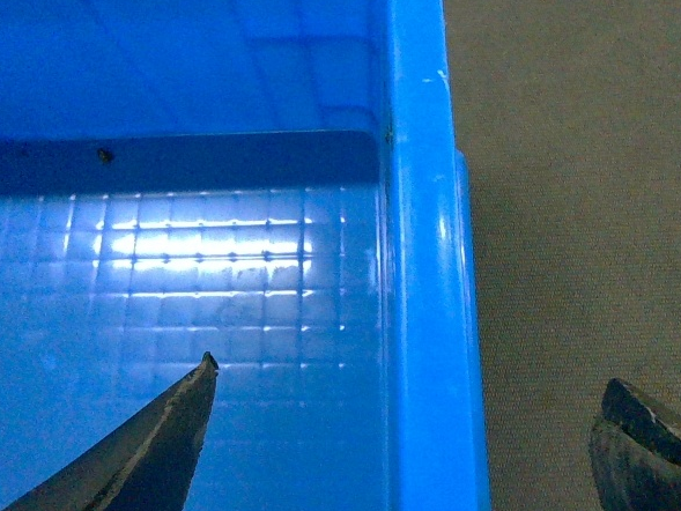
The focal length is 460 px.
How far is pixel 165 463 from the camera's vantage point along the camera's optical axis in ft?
0.239

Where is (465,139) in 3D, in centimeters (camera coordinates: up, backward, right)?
(7.5, -30.1, 8.1)

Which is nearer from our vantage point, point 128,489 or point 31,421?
point 128,489

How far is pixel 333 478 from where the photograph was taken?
23.0 cm

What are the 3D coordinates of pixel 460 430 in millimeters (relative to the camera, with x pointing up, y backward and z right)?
(-32, -82, 22)

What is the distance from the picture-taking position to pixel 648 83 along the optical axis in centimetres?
30.5

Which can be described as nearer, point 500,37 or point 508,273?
point 508,273

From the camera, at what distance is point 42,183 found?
0.303 meters

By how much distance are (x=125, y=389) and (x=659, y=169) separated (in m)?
0.342

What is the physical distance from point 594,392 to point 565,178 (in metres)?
0.129

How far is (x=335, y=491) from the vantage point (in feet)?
0.747

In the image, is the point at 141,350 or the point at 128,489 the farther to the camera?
the point at 141,350

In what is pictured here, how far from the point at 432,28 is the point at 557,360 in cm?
20.2

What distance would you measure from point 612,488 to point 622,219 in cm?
22.9

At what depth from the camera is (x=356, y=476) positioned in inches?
9.03

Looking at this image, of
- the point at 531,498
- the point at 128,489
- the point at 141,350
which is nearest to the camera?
the point at 128,489

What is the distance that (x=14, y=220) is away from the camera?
29.8cm

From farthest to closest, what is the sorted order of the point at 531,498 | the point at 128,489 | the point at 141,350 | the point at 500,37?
the point at 500,37, the point at 141,350, the point at 531,498, the point at 128,489

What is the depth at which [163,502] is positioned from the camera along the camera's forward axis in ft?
0.239

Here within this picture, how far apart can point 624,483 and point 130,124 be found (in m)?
0.300

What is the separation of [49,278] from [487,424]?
0.881 feet

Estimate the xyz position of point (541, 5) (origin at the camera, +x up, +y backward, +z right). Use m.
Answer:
(0.182, -0.337, 0.146)

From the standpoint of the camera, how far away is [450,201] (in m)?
0.094
